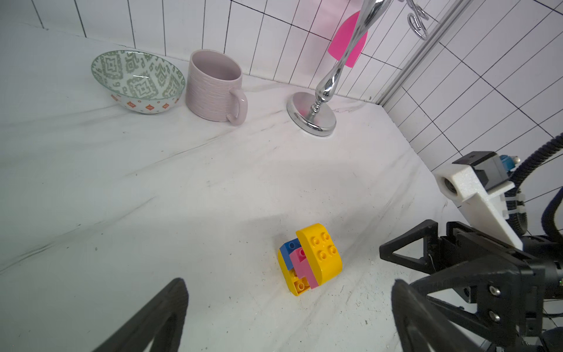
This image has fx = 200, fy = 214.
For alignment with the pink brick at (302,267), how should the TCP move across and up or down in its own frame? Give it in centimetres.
Move 1.3 centimeters to the right and 11.7 centimeters down.

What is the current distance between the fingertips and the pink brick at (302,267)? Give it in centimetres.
Something like 16.1 centimeters.

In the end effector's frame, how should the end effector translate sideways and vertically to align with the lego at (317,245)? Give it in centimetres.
In the gripper's frame, pointing the fingers straight at the lego at (317,245) calls for a shift of 3.0 centimeters to the right and 8.1 centimeters down.

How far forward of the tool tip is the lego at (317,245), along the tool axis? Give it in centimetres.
The lego at (317,245): 10.9 centimeters.

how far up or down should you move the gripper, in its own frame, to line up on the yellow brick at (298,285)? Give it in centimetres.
It's 15.7 centimeters down in the gripper's frame.

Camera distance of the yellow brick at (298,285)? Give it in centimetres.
Somewhere near 27.0 centimeters.

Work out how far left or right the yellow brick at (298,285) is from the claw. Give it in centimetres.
Just about 0.9 centimeters to the right.

